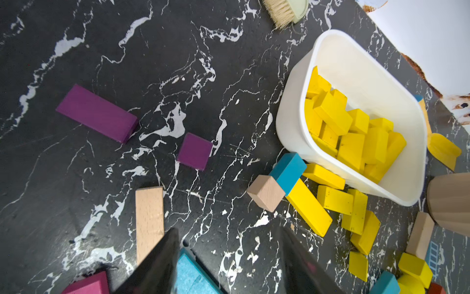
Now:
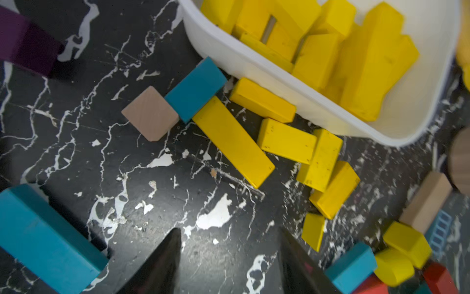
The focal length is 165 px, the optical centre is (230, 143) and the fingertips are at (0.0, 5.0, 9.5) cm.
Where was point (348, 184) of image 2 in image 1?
[374, 228]
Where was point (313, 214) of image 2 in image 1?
[354, 252]
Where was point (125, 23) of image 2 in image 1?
[240, 129]
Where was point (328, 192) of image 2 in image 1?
[364, 235]
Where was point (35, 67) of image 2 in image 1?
[196, 165]
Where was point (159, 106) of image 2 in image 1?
[276, 188]
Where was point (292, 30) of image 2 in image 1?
[337, 130]
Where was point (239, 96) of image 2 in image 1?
[313, 175]
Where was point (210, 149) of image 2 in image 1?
[289, 209]
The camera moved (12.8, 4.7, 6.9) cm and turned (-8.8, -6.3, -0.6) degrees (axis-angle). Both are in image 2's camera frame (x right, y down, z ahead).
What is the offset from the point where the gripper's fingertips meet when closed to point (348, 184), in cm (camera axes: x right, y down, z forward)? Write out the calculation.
Match in image 1: (374, 228)
Lens distortion: small
With the camera's turn undone = (374, 228) rotated by (8.8, 6.3, 0.6) degrees = (397, 207)
Disparity in x = 397 − 348 = 49 px
Pixels from centre = 397 − 230 = 167 px
Depth = (focal length × move right − pixels from centre × move ahead) ÷ disparity = (165 × 12.8 − 167 × 6.9) ÷ 49 = (2112 − 1152.3) ÷ 49 = 959.7 ÷ 49 = 19.6 cm
Right of the camera ≈ 14.1 cm
Down from the camera ≈ 4.6 cm
From the fingertips = (right, down, depth) − fingertips = (14.1, 4.6, 19.6) − (0.0, 5.0, 9.5) = (14.1, -0.4, 10.1) cm
If I closed now, would that point be between the fingertips? no
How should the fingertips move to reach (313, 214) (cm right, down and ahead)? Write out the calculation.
Match in image 1: (354, 252)
Lens distortion: small
With the camera's turn undone = (354, 252) rotated by (8.8, 6.3, 0.6) degrees = (371, 228)
Disparity in x = 371 − 313 = 58 px
Pixels from centre = 371 − 230 = 141 px
Depth = (focal length × move right − pixels from centre × move ahead) ÷ disparity = (165 × 12.8 − 141 × 6.9) ÷ 58 = (2112 − 972.9) ÷ 58 = 1139.1 ÷ 58 = 19.6 cm
Right of the camera ≈ 9.9 cm
Down from the camera ≈ 8.0 cm
From the fingertips = (right, down, depth) − fingertips = (9.9, 8.0, 19.6) − (0.0, 5.0, 9.5) = (9.9, 3.0, 10.1) cm
If I closed now, would that point be between the fingertips? no
